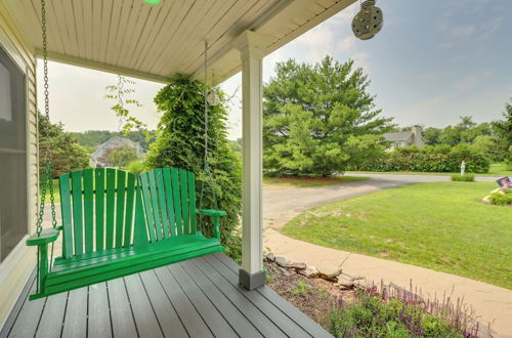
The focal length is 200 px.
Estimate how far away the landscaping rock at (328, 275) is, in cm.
240.6
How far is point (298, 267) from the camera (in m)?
2.580
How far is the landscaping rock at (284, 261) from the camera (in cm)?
269.0
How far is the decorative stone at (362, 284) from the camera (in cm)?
218.2
